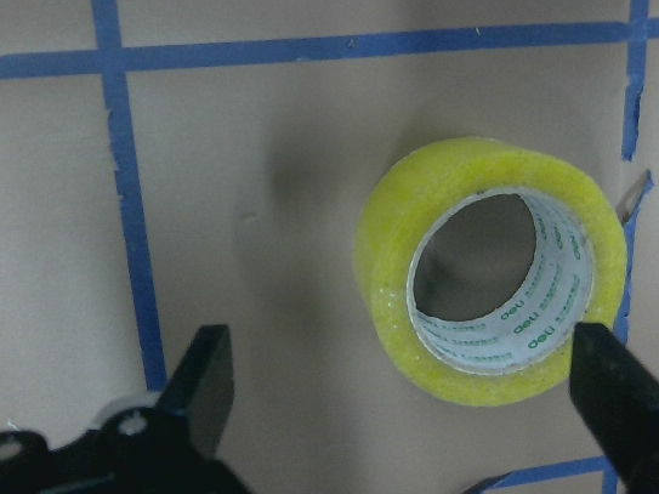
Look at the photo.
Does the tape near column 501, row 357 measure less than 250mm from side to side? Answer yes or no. yes
